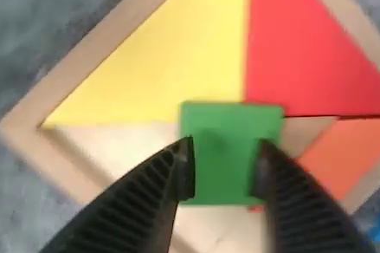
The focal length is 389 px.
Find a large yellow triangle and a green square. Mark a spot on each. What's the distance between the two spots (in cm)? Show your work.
Large yellow triangle: at (177, 61), depth ≈ 13.7 cm
Green square: at (229, 128), depth ≈ 13.3 cm
Difference across the image ≈ 3.0 cm
Depth difference = 13.7 - 13.3 = 0.4 cm
Total distance = √(difference across the image² + depth difference²) = √(3.0² + 0.4²) = 3.0 cm
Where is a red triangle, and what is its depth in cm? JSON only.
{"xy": [307, 53], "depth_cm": 14.3}
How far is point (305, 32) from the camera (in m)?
0.142
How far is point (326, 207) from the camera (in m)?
0.096
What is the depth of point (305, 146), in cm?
14.9
